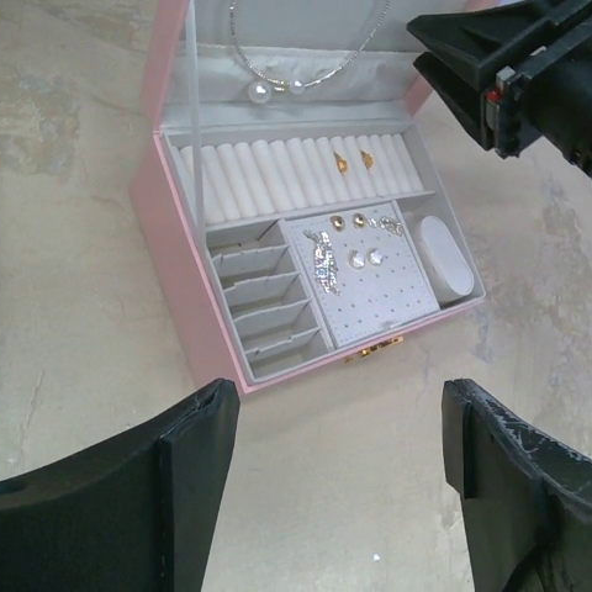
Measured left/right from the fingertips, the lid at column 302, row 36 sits 3.8 centimeters left.
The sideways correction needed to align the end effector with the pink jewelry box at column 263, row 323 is 6.3 centimeters left.
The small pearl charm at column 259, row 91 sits 27.6 centimeters from the gripper's fingertips.
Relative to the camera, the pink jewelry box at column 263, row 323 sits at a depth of 33.8 centimeters.
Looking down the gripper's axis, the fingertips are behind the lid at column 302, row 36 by 27.3 centimeters.
